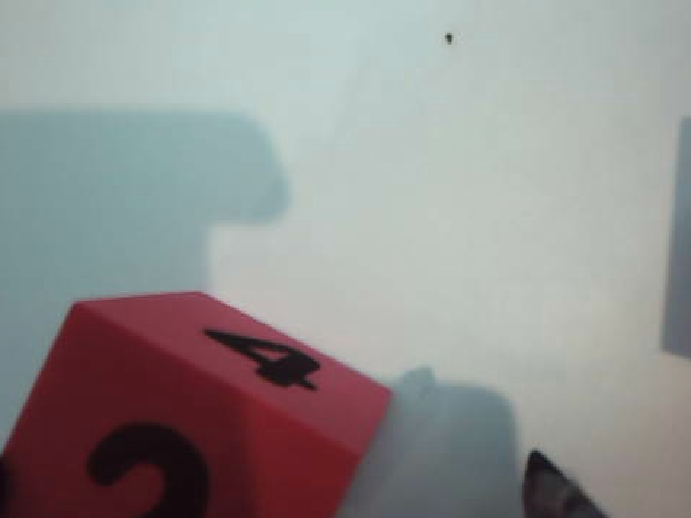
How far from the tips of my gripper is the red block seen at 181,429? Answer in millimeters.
Roughly 14 mm.
